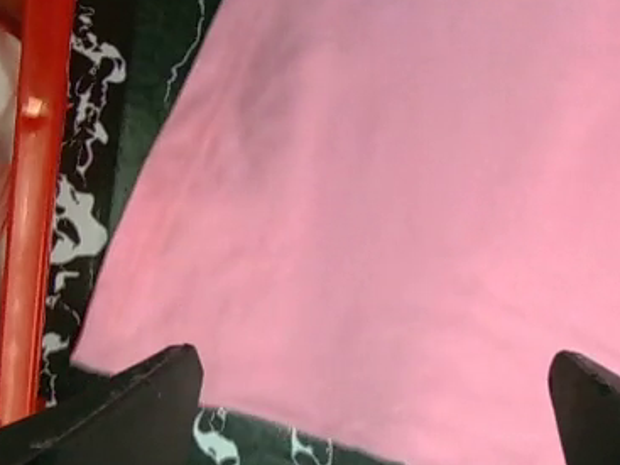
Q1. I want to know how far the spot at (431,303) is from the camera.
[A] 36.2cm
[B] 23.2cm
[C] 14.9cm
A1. A

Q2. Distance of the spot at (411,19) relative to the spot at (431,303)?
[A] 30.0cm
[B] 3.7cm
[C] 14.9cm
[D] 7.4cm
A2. C

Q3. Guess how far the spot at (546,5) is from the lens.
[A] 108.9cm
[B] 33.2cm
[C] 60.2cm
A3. B

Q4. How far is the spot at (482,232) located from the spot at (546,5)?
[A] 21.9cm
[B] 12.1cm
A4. B

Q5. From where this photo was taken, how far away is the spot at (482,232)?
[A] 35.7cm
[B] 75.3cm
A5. A

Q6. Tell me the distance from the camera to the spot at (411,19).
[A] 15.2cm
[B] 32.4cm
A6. B

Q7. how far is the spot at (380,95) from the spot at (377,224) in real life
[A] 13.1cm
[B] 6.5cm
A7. B

